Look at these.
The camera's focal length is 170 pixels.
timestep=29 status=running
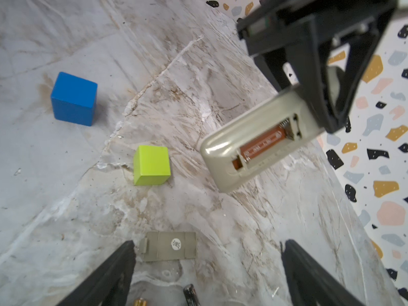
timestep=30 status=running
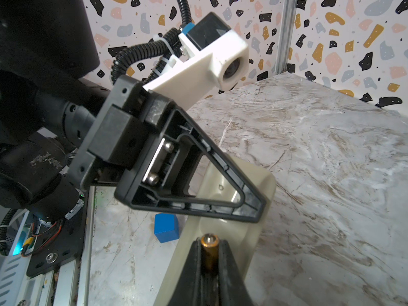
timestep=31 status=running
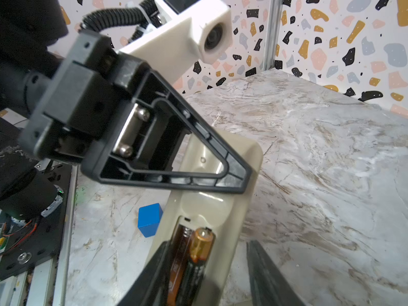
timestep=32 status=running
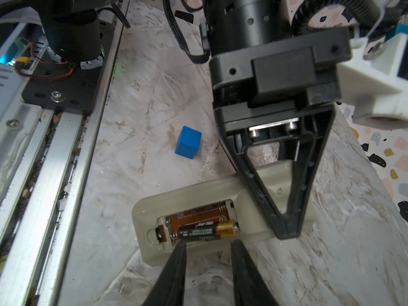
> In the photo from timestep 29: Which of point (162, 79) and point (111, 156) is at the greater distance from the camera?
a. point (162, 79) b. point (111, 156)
a
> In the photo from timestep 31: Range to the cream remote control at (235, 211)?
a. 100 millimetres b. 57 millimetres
a
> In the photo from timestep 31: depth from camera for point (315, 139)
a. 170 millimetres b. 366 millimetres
b
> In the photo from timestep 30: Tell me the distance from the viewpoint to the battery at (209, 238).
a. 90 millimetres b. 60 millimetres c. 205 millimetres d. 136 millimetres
a
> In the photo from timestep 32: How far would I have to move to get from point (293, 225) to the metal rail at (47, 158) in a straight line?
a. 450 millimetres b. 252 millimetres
b
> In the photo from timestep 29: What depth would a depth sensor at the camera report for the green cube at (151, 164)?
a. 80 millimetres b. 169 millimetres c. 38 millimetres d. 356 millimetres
b
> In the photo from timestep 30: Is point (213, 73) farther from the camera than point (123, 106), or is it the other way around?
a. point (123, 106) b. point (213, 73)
b
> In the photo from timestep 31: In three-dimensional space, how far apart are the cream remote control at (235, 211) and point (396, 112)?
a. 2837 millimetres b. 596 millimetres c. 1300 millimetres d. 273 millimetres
b
